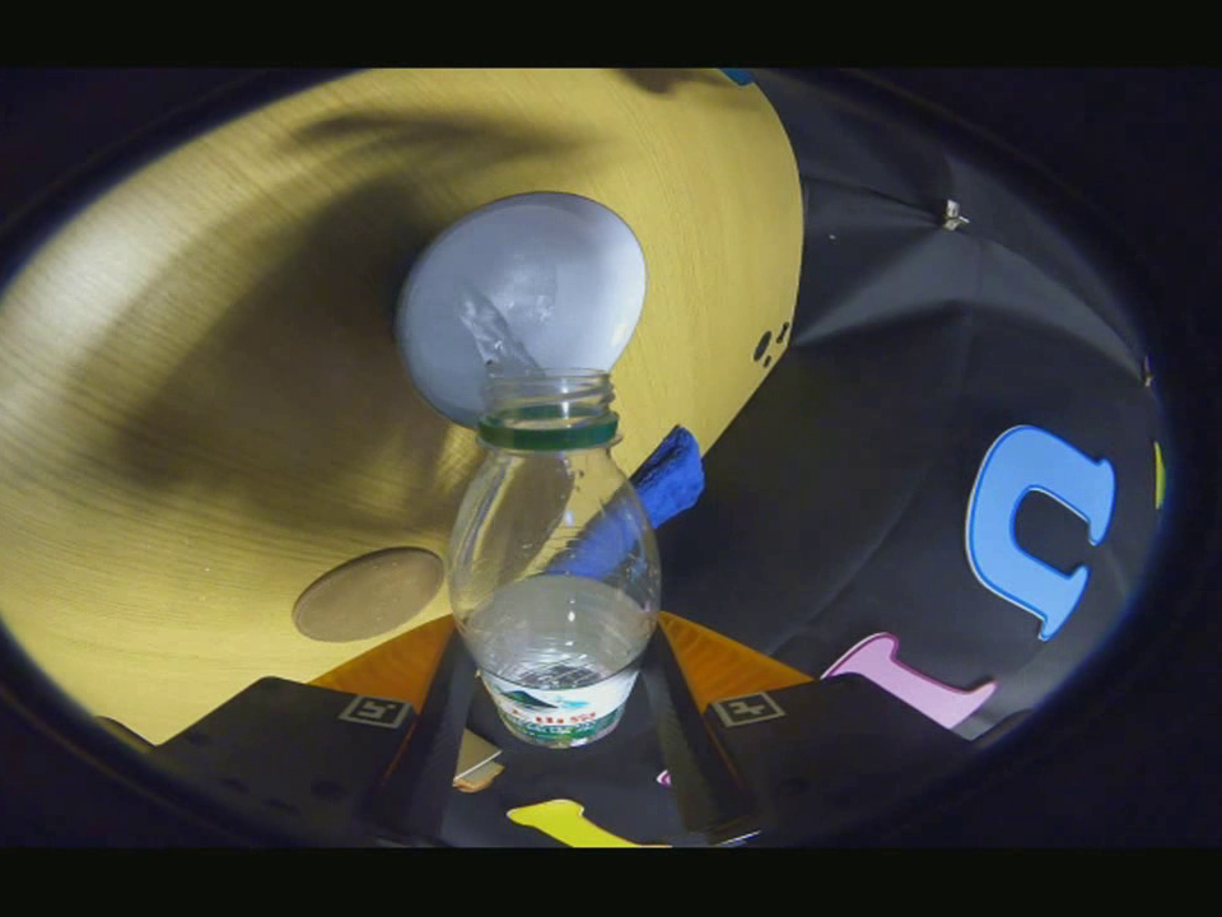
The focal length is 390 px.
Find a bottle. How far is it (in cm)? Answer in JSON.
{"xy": [551, 549], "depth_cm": 9.5}
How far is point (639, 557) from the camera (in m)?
0.104
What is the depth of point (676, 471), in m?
0.381
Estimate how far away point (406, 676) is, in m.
0.092
